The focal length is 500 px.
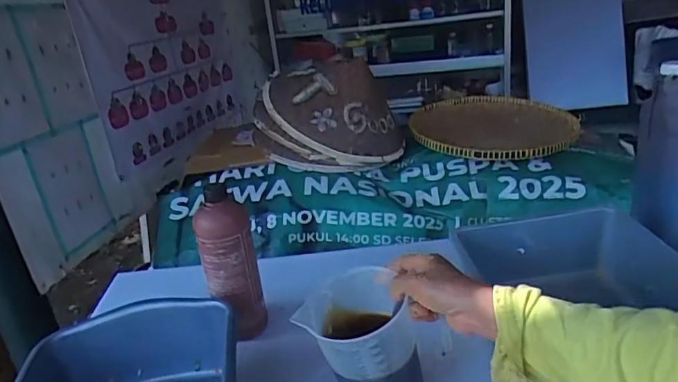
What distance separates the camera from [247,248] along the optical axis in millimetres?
716

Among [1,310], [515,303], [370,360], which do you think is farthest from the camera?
[1,310]

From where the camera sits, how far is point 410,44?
225.2 cm

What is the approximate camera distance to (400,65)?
2.320 meters

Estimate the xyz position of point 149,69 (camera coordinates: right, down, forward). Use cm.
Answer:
(-61.0, -39.2, 161.1)

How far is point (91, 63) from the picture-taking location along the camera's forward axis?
135.4 cm

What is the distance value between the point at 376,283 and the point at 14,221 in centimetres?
91.4

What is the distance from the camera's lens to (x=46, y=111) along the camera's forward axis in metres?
1.190

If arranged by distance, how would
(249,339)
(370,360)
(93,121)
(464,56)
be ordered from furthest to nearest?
(464,56), (93,121), (249,339), (370,360)

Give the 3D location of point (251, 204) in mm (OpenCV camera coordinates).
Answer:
(-210, 33, 1207)

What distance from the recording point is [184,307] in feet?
2.208

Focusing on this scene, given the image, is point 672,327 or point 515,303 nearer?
point 672,327

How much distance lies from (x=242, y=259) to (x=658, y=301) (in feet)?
2.126

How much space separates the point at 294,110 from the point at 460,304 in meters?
0.841

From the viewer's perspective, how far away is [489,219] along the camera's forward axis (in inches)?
47.09

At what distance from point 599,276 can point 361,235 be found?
1.666 feet

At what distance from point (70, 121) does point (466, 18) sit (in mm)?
1606

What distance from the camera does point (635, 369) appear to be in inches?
14.56

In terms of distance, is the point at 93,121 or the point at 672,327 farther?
the point at 93,121

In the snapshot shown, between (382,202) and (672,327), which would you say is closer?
(672,327)

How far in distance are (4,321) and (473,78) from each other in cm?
198.7

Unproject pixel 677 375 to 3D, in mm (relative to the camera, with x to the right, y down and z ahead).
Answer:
(237, 129, 351)

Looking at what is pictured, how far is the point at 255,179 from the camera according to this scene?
1.256m
